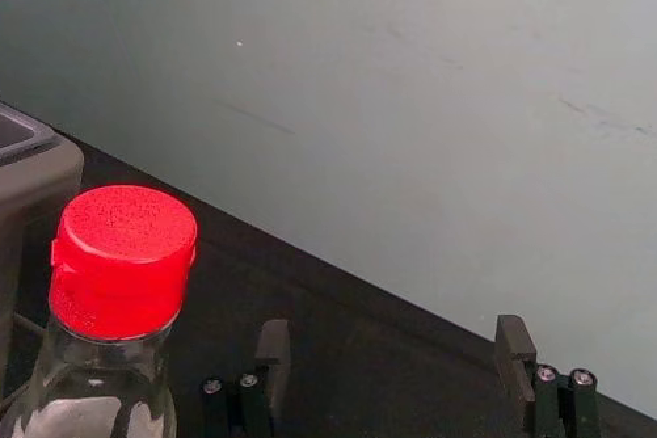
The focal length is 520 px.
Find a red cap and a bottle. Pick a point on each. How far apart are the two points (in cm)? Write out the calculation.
Red cap: pixel (123, 247), depth: about 10.3 cm
Bottle: pixel (97, 399), depth: about 12.0 cm
Difference in the image plane: about 4.2 cm
Depth difference = 12.0 - 10.3 = 1.7 cm
Straight-line distance = sqrt(difference in the image plane^2 + depth difference^2) = sqrt(4.2^2 + 1.7^2) = 4.5 cm
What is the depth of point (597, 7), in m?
0.559
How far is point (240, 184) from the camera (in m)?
0.748
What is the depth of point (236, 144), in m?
0.730
